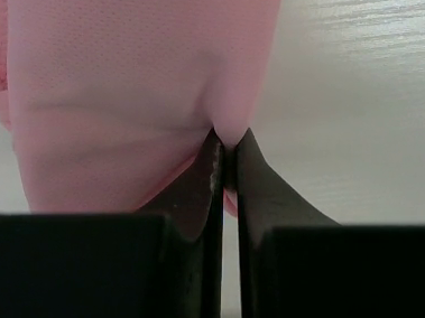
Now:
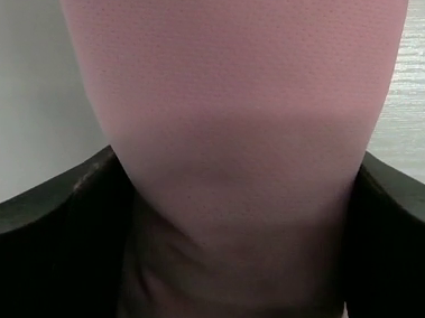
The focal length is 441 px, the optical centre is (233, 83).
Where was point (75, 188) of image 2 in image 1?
on the gripper
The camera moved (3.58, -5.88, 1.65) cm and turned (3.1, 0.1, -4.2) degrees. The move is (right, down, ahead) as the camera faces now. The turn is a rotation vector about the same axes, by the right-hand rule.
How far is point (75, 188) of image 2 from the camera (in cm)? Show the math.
Match in image 1: it moves with the camera, so can't triangulate
Depth by eye: about 9.4 cm
